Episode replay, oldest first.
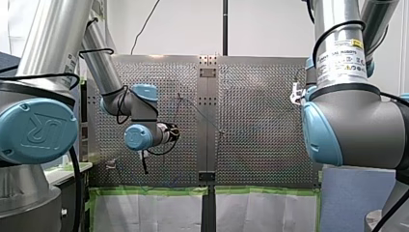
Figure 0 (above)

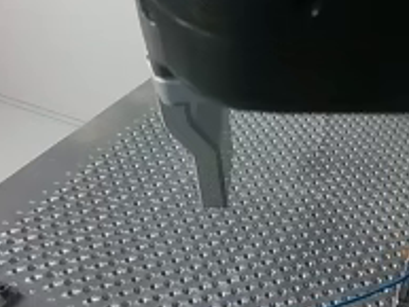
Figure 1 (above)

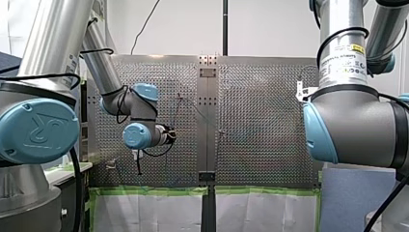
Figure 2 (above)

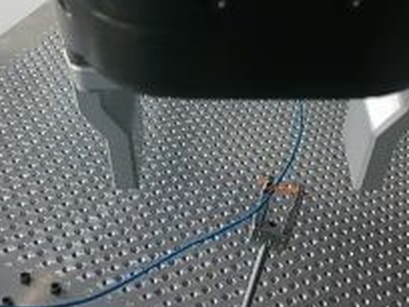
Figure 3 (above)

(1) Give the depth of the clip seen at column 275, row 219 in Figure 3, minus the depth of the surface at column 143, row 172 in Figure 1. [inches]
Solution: -11.0 inches
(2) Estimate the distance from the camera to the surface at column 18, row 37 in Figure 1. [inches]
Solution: approximately 80.4 inches
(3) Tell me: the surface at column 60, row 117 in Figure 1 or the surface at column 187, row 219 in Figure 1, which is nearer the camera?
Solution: the surface at column 187, row 219 in Figure 1
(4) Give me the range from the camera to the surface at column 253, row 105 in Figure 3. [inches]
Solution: approximately 33.7 inches
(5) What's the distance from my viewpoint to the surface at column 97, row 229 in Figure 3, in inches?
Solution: approximately 24.4 inches
